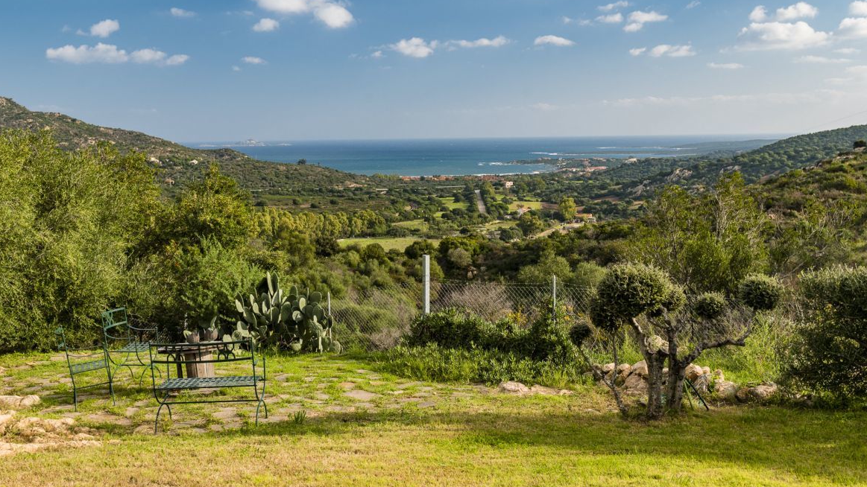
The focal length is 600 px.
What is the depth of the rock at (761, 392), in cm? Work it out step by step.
Opposite edges: (749, 394), (778, 390)
Actual span ≈ 32.2 cm
Span in the image = √((778 - 749)² + (394 - 390)²) = 29 px
Distance = focal length × actual span / span in the image = 600 × 32.2 / 29 = 666.2 cm
